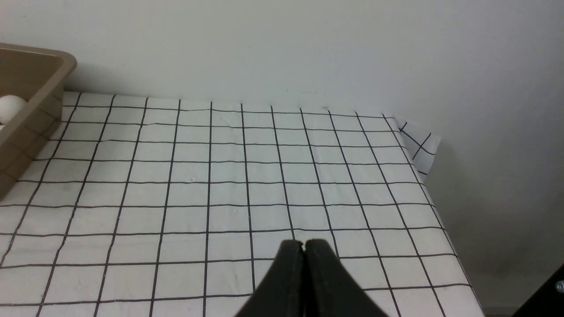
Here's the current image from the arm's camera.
> Find the real distance, not the image one, between the surface at (x=408, y=57) and the surface at (x=447, y=49).
Options: 59 mm | 14 mm | 28 mm | 7 mm
59 mm
> Next: the surface at (x=494, y=78) or the surface at (x=283, y=167), which is closer to the camera?
Options: the surface at (x=494, y=78) | the surface at (x=283, y=167)
the surface at (x=283, y=167)
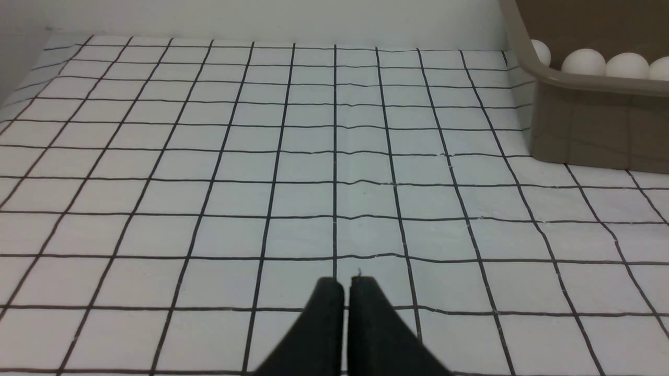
> Find the real distance, not the image one, between the surface at (x=210, y=134) and the surface at (x=103, y=288).
Options: 114 mm | 76 mm | 169 mm | 51 mm
169 mm
> Next: the surface at (x=103, y=288) or the surface at (x=593, y=18), which is closer to the camera?
Options: the surface at (x=103, y=288) | the surface at (x=593, y=18)
the surface at (x=103, y=288)
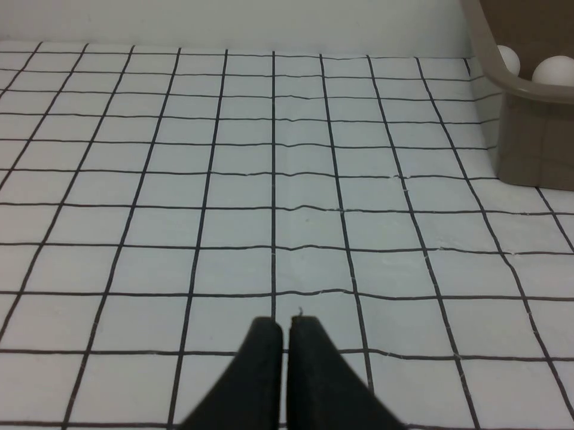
> Find the real distance, not the image one, between the surface at (x=424, y=200) and the surface at (x=41, y=50).
Options: 153 mm | 249 mm | 668 mm | 408 mm
408 mm
> Next: the surface at (x=41, y=50) or the surface at (x=424, y=200), which is closer to the camera?
Options: the surface at (x=41, y=50) | the surface at (x=424, y=200)
the surface at (x=424, y=200)
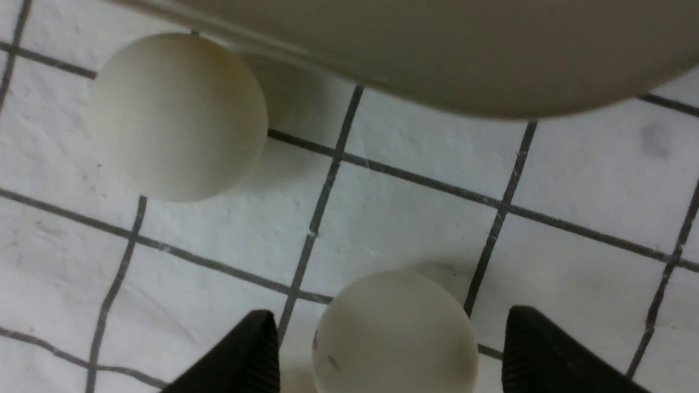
> Find the real distance, not the image one, between the surface at (x=534, y=363) and the surface at (x=471, y=68).
Options: 114 mm | 78 mm
78 mm
> Next: the surface at (x=175, y=383) or the surface at (x=213, y=120), which is closer to the camera?
Options: the surface at (x=175, y=383) | the surface at (x=213, y=120)
the surface at (x=175, y=383)
